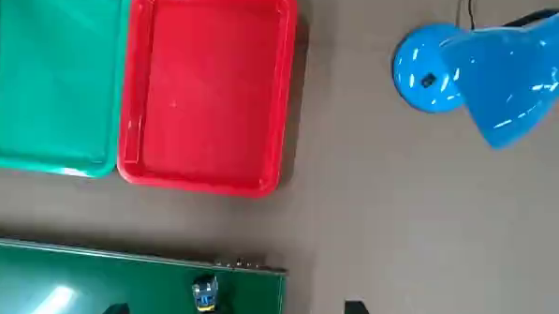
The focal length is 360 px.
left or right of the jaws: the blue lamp right
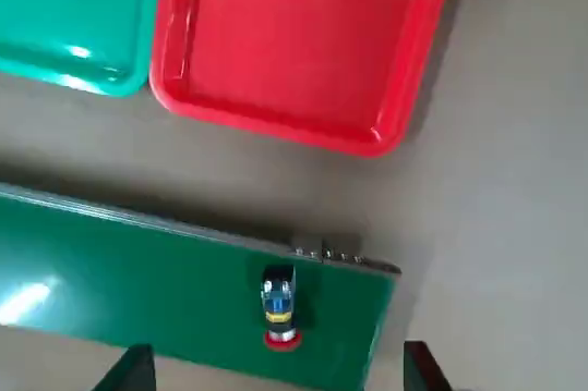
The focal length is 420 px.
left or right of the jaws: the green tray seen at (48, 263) left
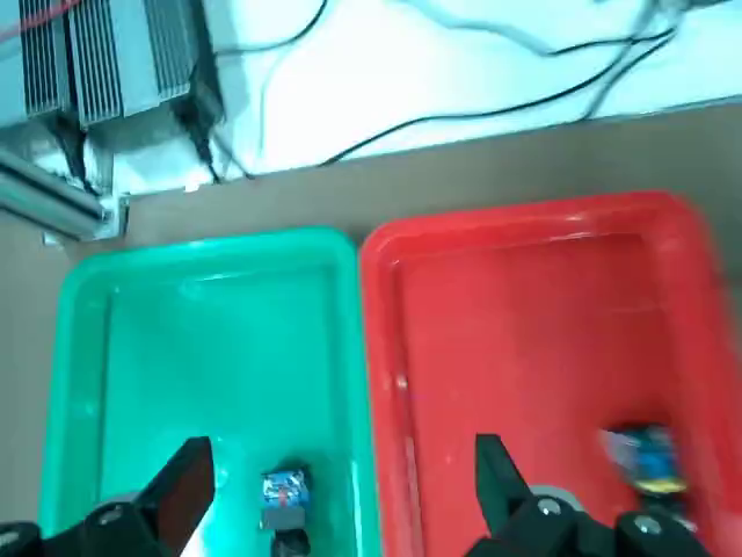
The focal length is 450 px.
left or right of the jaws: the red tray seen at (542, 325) right
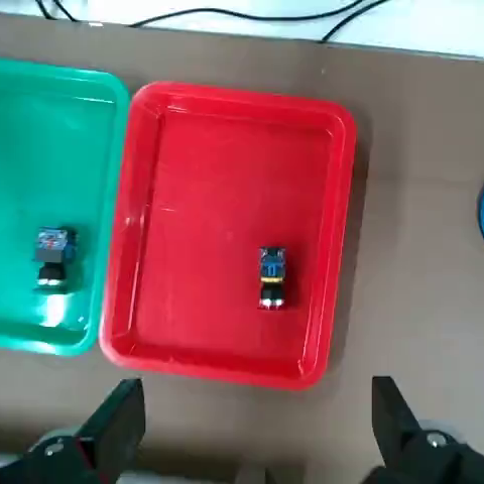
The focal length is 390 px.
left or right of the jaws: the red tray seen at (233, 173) left
